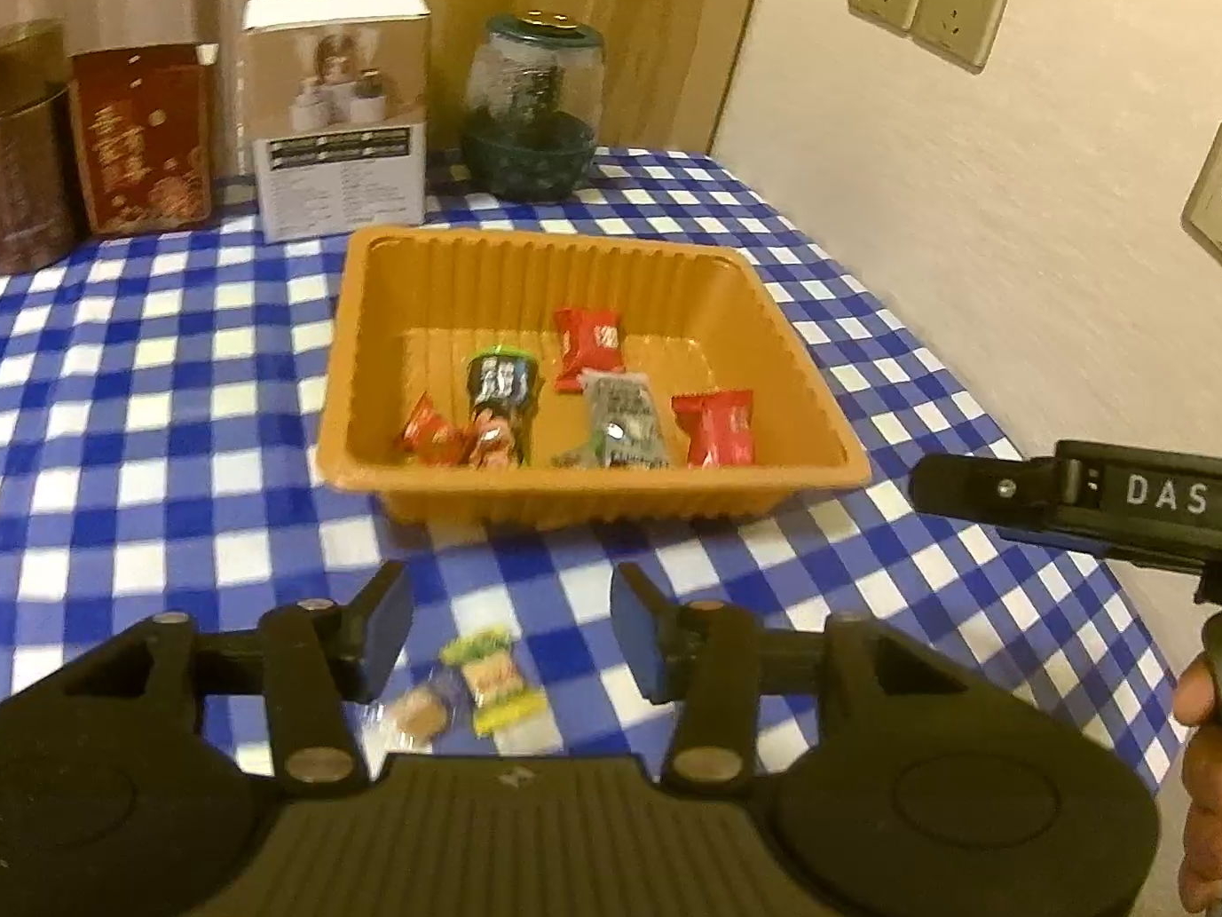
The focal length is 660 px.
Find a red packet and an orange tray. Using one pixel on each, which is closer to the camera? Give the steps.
Red packet: at (716, 419), depth ~ 37.0 cm
Orange tray: at (425, 299), depth ~ 42.8 cm
Compare the depths: 37.0 < 42.8
Closer to the camera: red packet
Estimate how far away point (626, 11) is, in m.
0.59
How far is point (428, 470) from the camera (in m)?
0.27
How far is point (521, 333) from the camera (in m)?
0.45
